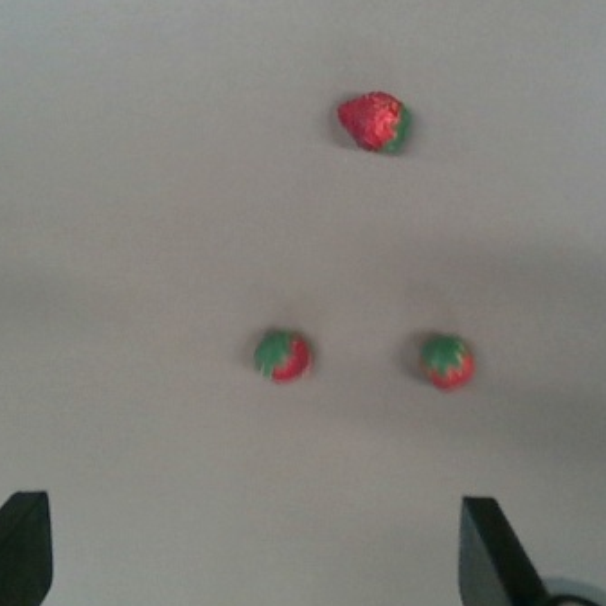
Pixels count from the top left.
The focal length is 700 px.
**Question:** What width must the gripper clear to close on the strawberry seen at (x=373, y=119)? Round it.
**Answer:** 3 cm

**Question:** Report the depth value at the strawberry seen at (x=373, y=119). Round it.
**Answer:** 36 cm

